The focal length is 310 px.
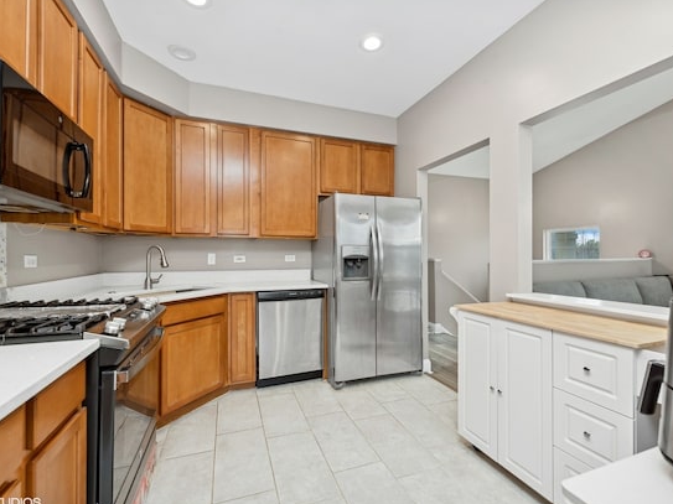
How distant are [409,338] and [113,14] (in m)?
3.39

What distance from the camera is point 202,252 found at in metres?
3.18

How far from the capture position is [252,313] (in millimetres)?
2781

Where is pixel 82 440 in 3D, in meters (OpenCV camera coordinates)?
(-0.87, 0.65, 1.08)

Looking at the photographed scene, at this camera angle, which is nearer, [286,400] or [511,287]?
[511,287]

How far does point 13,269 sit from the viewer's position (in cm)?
168

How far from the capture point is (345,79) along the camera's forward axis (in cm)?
279

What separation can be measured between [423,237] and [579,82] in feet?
5.67

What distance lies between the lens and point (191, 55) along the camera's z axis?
243cm

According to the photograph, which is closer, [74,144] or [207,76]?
[74,144]

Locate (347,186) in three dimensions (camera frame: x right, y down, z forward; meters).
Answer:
(0.12, -0.71, 3.41)

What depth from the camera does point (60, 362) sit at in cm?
92

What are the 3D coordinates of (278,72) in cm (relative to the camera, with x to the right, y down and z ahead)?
(-50, -154, 268)

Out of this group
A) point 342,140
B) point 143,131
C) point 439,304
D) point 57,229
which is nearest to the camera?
point 57,229

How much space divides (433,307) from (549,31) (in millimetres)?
3792

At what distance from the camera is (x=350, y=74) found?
107 inches

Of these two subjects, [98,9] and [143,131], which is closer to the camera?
[98,9]

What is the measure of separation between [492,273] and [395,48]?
71.6 inches

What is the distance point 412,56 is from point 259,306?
7.87 feet

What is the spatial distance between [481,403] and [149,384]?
1.83 m

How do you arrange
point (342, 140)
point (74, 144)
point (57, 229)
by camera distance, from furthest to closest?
point (342, 140)
point (57, 229)
point (74, 144)

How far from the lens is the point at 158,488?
5.33 feet

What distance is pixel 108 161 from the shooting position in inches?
84.6
